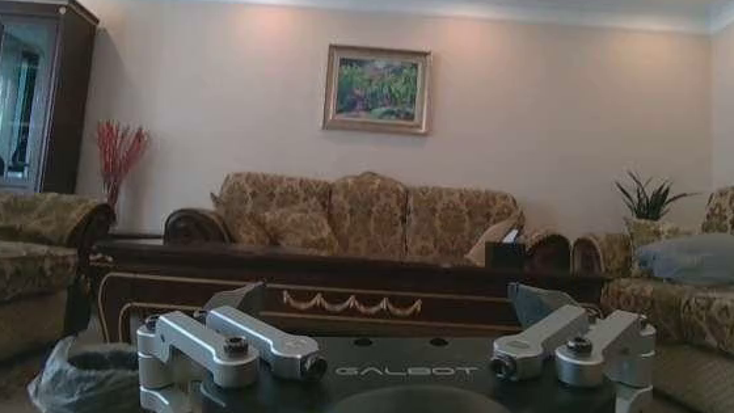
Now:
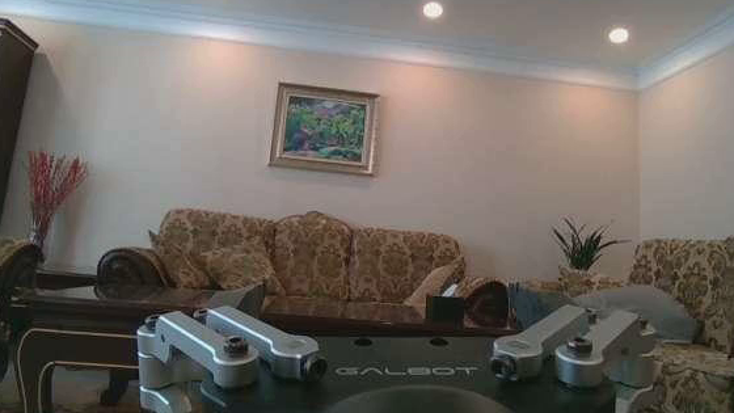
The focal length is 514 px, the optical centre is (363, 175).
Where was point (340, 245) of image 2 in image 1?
[395, 204]
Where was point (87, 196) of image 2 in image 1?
[151, 163]
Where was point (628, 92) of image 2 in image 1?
[699, 36]
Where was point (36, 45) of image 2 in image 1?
[97, 20]
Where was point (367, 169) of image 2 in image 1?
[421, 128]
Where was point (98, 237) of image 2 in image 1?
[165, 200]
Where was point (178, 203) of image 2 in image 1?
[237, 167]
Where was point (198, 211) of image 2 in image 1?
[256, 174]
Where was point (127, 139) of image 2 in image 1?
[186, 107]
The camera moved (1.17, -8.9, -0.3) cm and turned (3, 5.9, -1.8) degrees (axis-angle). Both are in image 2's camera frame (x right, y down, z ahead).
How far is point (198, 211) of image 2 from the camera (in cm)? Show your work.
In image 1: (256, 174)
Lens distortion: small
With the camera's turn undone = (256, 174) rotated by (-3, -5.9, 1.8) degrees = (199, 197)
Disparity in y = 197 − 211 = -14 px
Pixels from centre = 197 − 175 = 22 px
Depth = (focal length × move down − pixels from centre × move ahead) ÷ disparity = (514 × (-8.9) − 22 × (-0.3)) ÷ (-14) = (-4574.6 − (-6.6)) ÷ (-14) = -4568 ÷ (-14) = 326.3 cm
